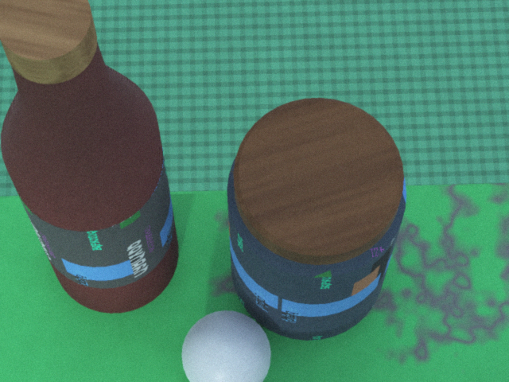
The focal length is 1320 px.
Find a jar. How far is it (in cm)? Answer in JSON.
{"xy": [313, 216], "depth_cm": 50.4}
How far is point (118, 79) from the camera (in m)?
0.477
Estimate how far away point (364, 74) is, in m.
1.539
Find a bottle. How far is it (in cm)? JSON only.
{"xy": [86, 159], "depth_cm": 46.8}
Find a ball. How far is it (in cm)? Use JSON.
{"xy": [226, 349], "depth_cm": 57.0}
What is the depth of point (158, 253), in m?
0.574
